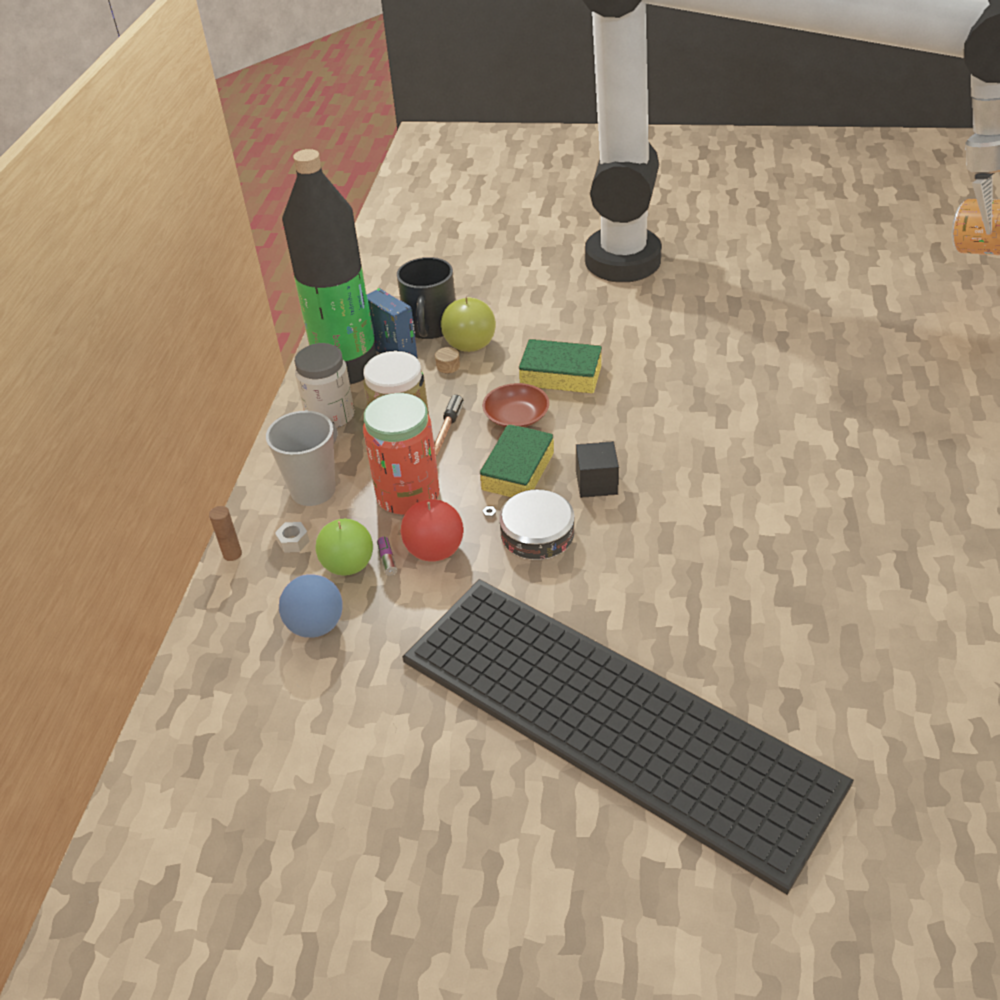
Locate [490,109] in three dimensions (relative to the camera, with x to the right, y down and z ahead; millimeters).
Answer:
(-18, -721, 2009)

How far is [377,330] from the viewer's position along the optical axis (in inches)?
58.77

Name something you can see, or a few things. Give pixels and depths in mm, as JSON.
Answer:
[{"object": "sponge", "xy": [516, 461], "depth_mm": 1298}, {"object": "cube", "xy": [597, 469], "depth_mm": 1262}]

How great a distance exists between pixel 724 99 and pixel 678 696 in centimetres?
127.7

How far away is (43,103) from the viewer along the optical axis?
149.27 inches

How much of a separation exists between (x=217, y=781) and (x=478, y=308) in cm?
72.5

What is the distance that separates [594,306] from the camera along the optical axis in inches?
62.11

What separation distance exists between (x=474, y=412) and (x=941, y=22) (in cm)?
74.7

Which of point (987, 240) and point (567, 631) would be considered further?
point (987, 240)

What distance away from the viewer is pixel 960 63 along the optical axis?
6.020 feet

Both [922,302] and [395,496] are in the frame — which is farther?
[922,302]

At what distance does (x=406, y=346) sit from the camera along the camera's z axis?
4.860 feet

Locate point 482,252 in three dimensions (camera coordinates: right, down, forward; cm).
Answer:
(-2.7, -38.7, 170.1)

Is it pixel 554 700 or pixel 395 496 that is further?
pixel 395 496

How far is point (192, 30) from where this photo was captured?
1.959m

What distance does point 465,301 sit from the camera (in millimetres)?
1481

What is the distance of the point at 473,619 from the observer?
45.07 inches

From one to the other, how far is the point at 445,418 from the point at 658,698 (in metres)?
0.498
